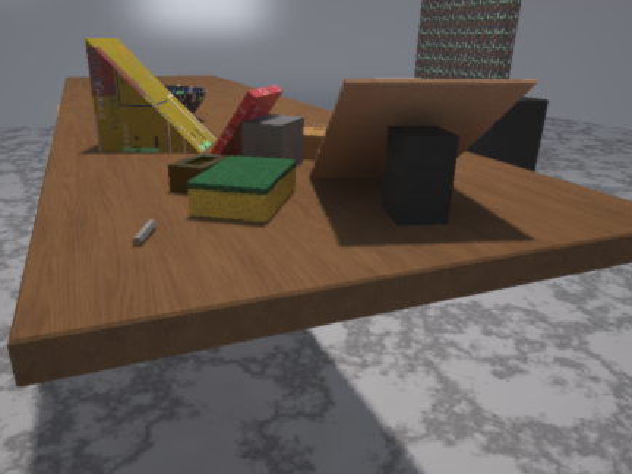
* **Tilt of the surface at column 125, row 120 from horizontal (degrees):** 90
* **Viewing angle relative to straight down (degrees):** 68
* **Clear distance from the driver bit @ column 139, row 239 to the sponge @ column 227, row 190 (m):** 0.037
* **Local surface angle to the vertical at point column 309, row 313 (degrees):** 0
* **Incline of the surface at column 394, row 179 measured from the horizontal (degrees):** 90
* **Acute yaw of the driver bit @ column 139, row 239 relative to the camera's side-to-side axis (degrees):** 89
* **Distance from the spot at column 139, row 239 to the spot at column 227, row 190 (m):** 0.087
